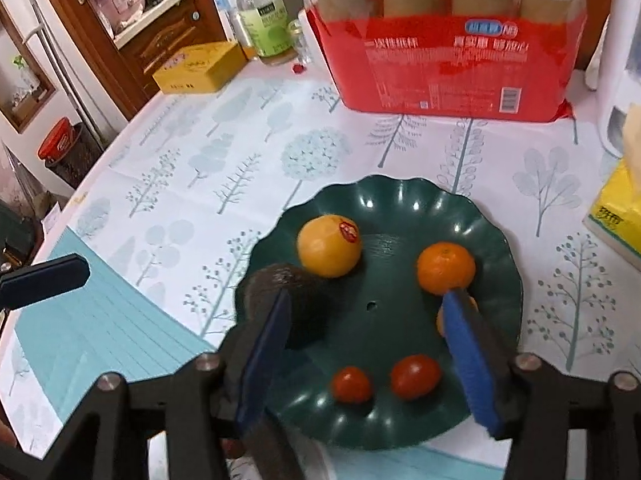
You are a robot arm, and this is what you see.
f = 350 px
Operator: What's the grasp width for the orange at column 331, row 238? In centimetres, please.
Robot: 5.4 cm
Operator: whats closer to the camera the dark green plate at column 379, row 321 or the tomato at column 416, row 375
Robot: The tomato
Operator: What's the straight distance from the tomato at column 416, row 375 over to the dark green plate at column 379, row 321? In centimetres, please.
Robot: 6.3 cm
